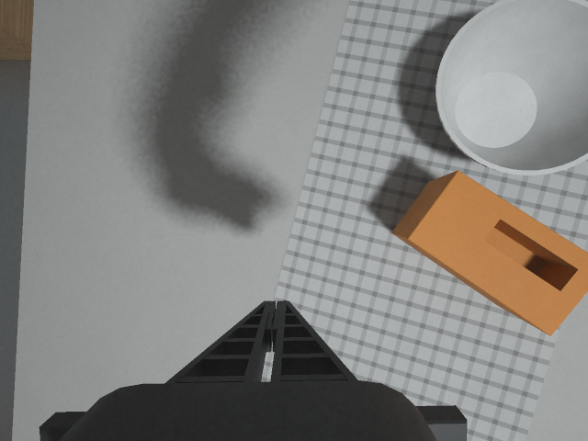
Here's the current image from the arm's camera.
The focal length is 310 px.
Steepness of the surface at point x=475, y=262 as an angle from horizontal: 0°
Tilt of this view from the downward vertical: 9°
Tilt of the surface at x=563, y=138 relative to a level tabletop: 62°
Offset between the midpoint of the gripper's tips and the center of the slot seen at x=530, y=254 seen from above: 15.0 centimeters
